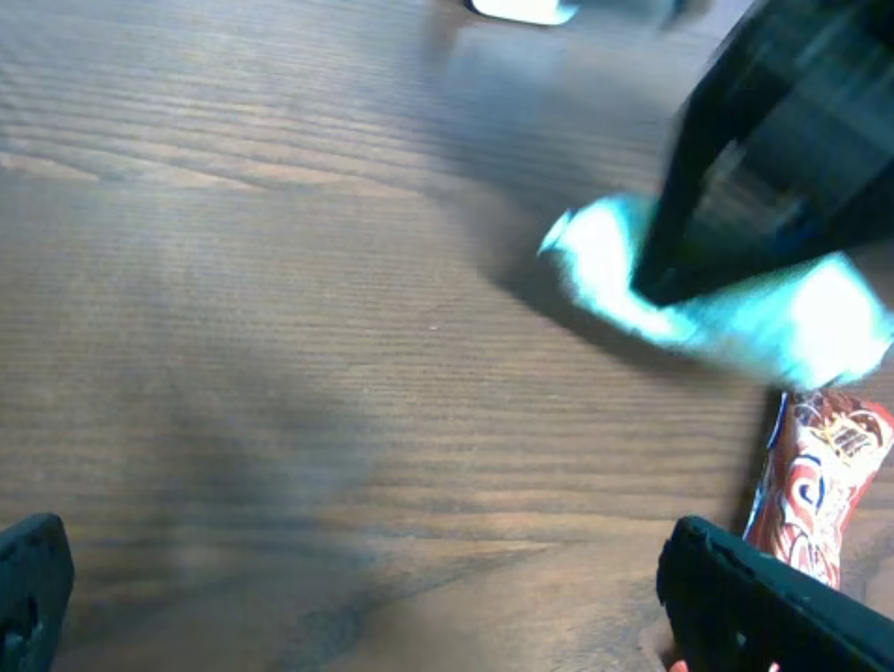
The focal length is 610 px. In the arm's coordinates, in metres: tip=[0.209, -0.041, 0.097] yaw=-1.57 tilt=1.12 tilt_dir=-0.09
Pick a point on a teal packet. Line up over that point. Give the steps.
Teal packet: at (795, 326)
Where the gripper would land: (283, 667)
Offset right in the image ≈ 0.178 m
Offset up in the image ≈ 0.113 m
Image right, in the arm's axes = (cos(yaw), sin(yaw)) = (cos(-1.57), sin(-1.57)) = (0.001, -1.000)
Image up, in the arm's axes = (-sin(yaw), cos(yaw)) = (1.000, 0.001)
Move = offset right × image right + offset up × image up = 0.178 × (0.001, -1.000) + 0.113 × (1.000, 0.001) = (0.113, -0.178) m
New position = tip + move = (0.209, -0.041) + (0.113, -0.178) = (0.322, -0.219) m
Length of the move = √(0.113² + (-0.178)²) = 0.211 m
Lined up to begin with (within 0.02 m)? 0.211 ≥ 0.02, so no
